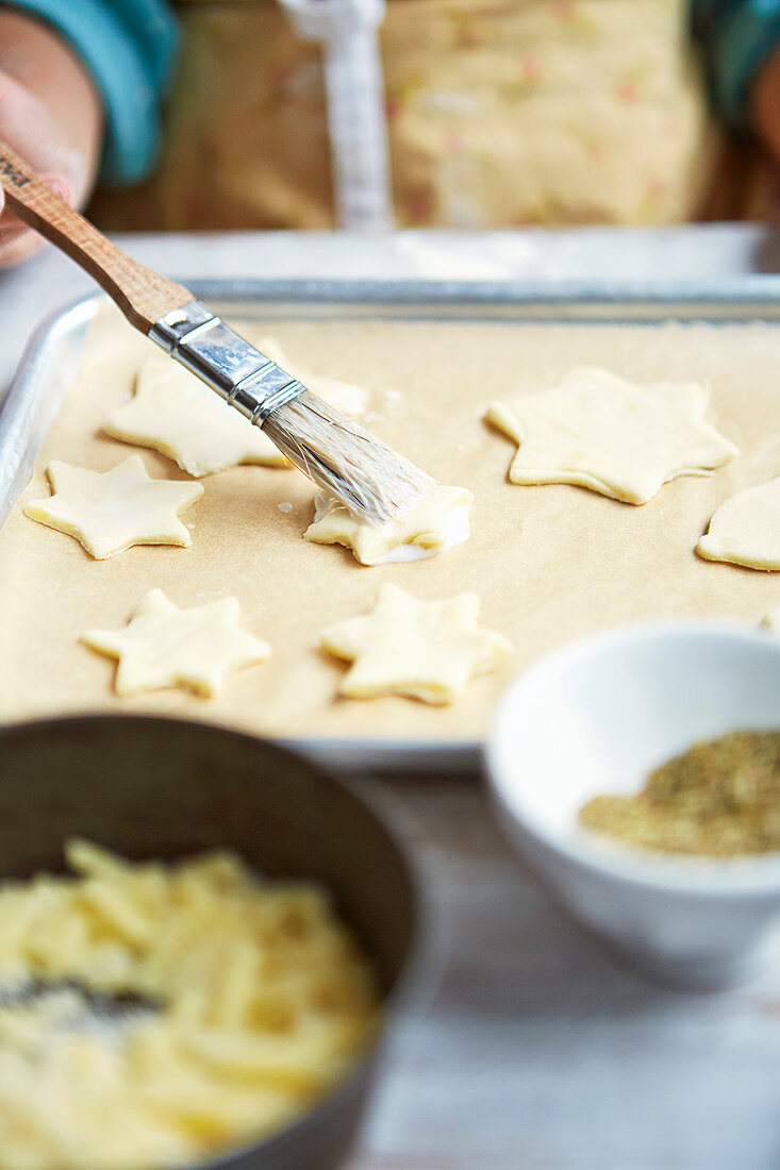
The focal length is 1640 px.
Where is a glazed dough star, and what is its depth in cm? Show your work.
Location: (206, 417)
Edge pixels: (103, 423), (363, 410)
Size in the image = sqrt((363 - 103)^2 + (423 - 410)^2) = 260 px
Physical size: about 8.7 cm
Depth = focal length * physical size / size in the image = 1640 * 8.7 / 260 = 54.9 cm
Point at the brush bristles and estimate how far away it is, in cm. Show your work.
Location: (347, 458)
Edge pixels: (275, 411), (414, 504)
Size in the image = sqrt((414 - 275)^2 + (504 - 411)^2) = 167 px
Physical size: about 5.0 cm
Depth = focal length * physical size / size in the image = 1640 * 5.0 / 167 = 49.1 cm
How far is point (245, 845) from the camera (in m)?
0.38
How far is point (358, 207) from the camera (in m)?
0.68
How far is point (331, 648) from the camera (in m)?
0.45
